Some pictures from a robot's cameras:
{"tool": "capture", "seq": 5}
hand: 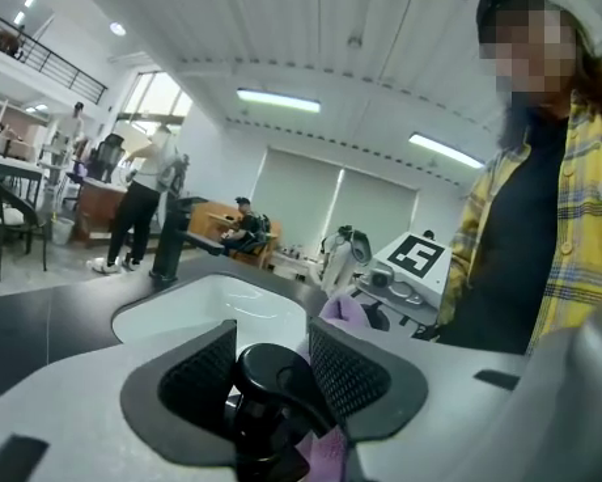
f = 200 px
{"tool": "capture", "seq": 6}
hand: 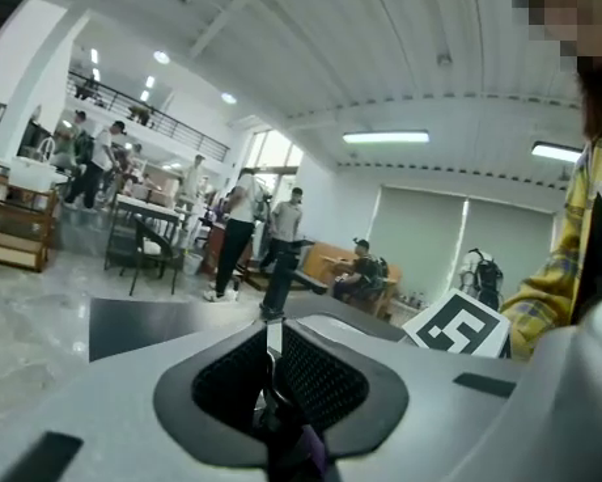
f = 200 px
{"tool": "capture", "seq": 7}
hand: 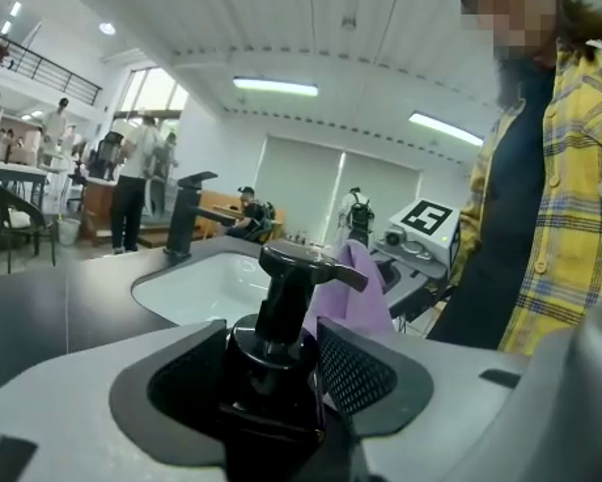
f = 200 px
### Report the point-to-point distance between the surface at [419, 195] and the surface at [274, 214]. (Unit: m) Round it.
3.1

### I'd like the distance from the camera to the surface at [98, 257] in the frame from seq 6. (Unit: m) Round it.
1.6

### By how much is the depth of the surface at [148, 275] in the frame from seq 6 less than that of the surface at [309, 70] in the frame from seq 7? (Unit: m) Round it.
0.3

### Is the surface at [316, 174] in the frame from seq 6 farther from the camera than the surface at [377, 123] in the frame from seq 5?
Yes

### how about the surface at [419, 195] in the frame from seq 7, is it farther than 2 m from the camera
Yes

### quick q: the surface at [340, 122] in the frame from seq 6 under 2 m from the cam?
No

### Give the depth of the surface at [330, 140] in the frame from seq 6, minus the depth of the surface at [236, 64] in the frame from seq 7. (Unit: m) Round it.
1.6

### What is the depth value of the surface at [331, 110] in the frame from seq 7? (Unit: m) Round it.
3.1

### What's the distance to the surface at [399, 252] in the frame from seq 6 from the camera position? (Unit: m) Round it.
3.8

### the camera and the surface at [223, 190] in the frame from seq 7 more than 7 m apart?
No

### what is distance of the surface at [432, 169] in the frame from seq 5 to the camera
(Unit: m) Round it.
3.6

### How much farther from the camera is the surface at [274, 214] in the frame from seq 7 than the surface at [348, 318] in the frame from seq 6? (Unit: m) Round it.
2.5

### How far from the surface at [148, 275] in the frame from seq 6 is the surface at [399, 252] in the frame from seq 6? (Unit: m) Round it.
4.2

